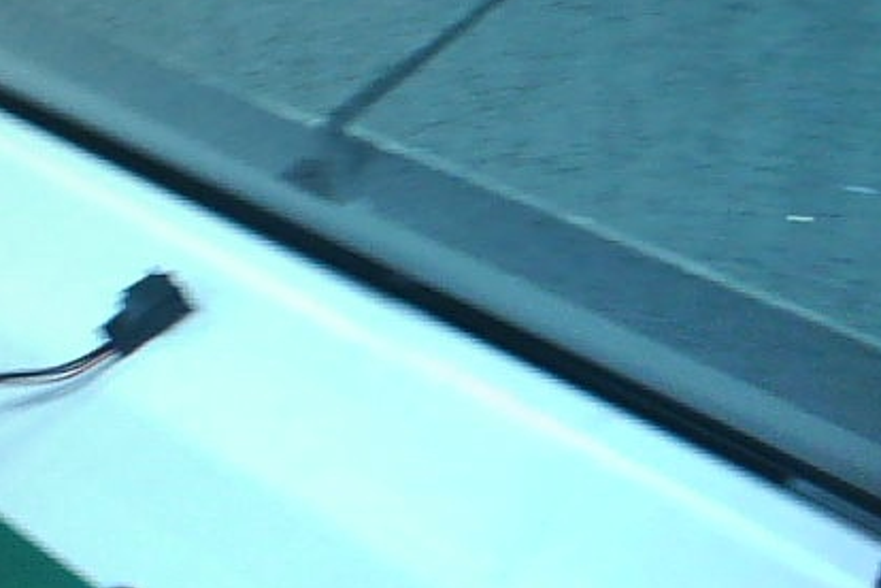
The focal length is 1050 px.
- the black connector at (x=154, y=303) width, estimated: 2.2 cm
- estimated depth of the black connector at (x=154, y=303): 43.3 cm
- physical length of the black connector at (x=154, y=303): 3.5 cm
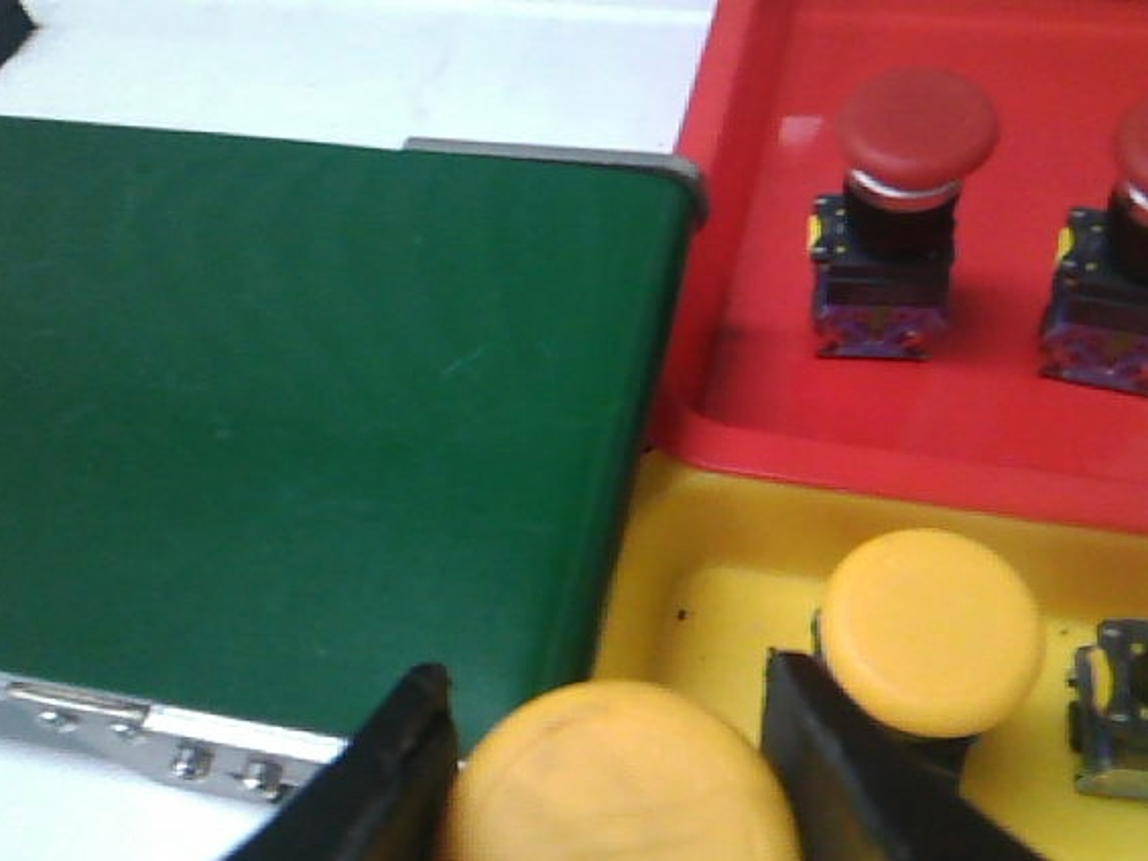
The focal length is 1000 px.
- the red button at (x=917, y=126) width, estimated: 3.6 cm
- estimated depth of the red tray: 28.4 cm
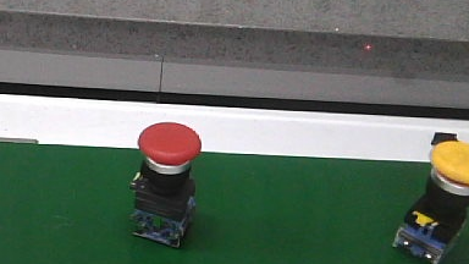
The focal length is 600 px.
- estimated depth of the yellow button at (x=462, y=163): 34.9 cm
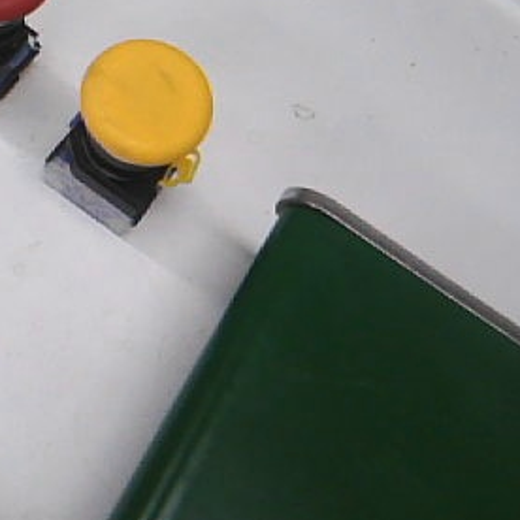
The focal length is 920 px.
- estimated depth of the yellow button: 26.1 cm
